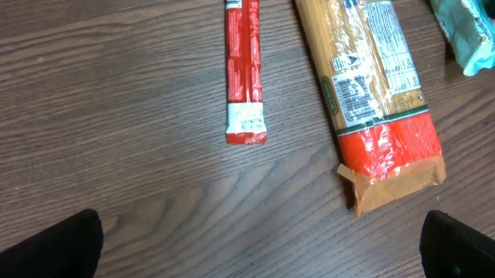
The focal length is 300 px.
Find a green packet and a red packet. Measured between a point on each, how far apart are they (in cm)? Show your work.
Green packet: pixel (485, 38), depth ≈ 26.4 cm
Red packet: pixel (247, 129), depth ≈ 25.0 cm
Difference in the image plane ≈ 22.4 cm
Depth difference = 26.4 − 25.0 = 1.4 cm
Distance = √(difference in the image plane² + depth difference²) = √(22.4² + 1.4²) = 22.4 cm
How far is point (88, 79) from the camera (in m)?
0.242
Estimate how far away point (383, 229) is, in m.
0.266
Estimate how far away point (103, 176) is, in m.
0.236
